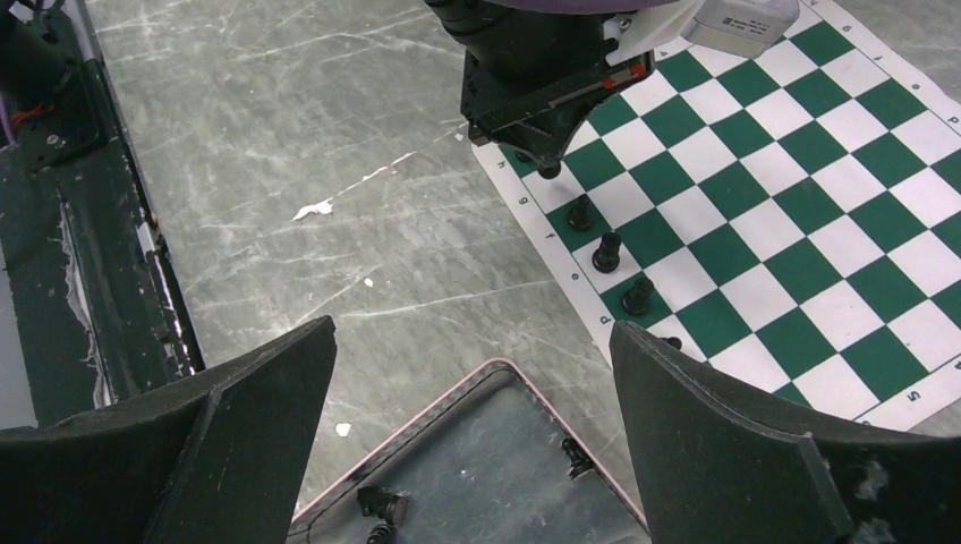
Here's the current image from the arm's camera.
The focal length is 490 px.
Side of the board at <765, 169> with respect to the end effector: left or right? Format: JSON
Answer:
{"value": "right"}
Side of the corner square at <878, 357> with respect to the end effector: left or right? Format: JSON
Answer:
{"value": "right"}
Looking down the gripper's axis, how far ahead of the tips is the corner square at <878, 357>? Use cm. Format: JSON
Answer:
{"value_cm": 7.8}
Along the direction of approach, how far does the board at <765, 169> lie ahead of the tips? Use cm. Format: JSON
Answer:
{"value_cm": 21.5}
